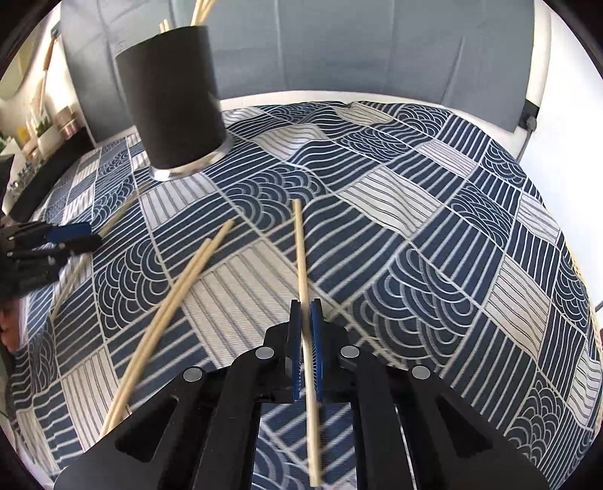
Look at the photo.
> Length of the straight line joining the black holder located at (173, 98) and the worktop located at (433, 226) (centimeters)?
26.2 centimetres
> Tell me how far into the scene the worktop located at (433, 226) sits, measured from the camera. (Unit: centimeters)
16.6 centimetres
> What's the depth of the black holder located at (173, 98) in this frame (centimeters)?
16.3 centimetres
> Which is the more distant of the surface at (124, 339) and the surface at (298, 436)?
the surface at (124, 339)
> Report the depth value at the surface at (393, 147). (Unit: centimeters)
24.6 centimetres
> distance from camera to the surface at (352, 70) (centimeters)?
33.7 centimetres
